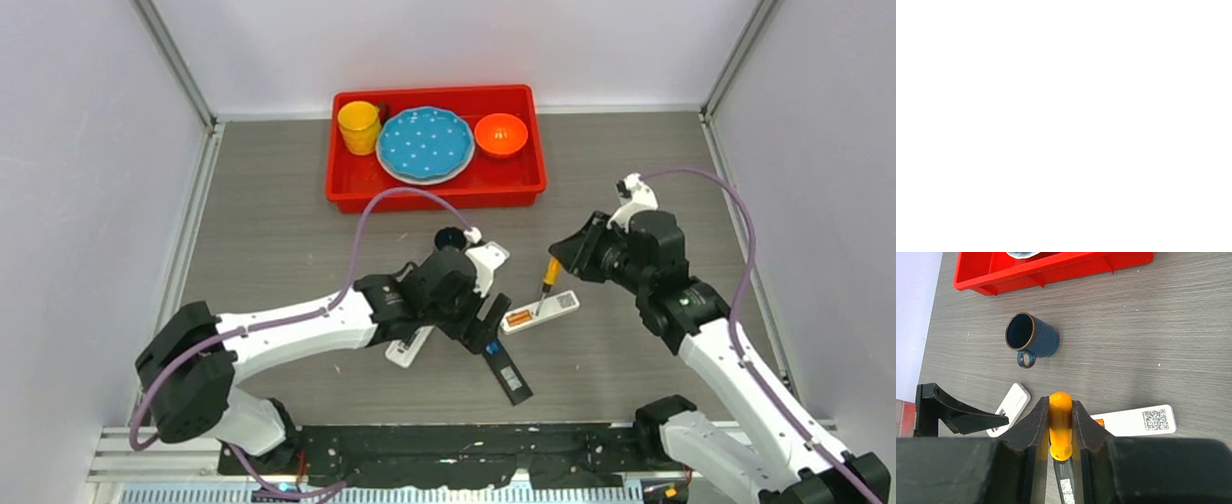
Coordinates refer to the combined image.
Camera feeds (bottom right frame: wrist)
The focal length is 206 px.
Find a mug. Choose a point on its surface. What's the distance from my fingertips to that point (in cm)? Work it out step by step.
Where the fingertips would meet: pixel (1060, 402), depth ≈ 14.9 cm
Mug: pixel (1033, 338), depth ≈ 31.6 cm
Forward = object depth - fingertip depth = 31.6 - 14.9 = 16.7 cm
Right of the fingertips ≈ -4.5 cm
Down from the fingertips ≈ -7.9 cm
Straight-line distance = √(forward² + right² + down²) = √(16.7² + (-4.5)² + (-7.9)²) = 19.0 cm
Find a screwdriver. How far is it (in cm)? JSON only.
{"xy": [1060, 433], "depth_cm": 13.8}
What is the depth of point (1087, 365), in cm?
34.5
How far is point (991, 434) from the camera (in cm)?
42.6
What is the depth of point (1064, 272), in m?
0.355
